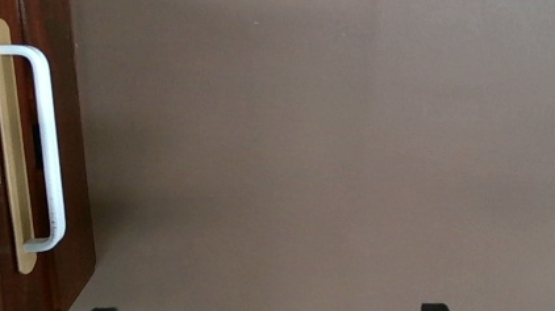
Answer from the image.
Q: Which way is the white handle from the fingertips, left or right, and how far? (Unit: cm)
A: left: 19.6
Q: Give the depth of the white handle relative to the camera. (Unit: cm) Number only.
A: 39.2
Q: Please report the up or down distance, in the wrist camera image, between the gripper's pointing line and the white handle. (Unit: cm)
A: up: 6.9
